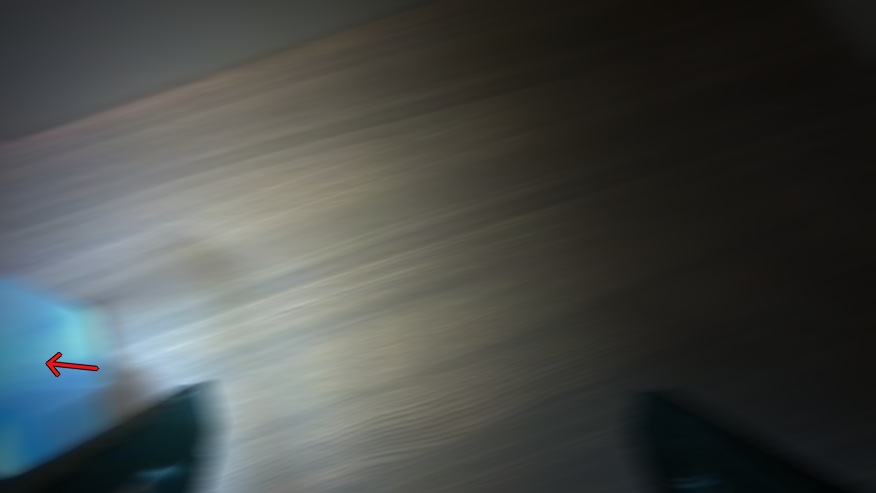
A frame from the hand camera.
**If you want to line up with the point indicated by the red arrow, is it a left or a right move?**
Left.

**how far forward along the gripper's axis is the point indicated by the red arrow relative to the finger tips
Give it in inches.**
About 5.8 in.

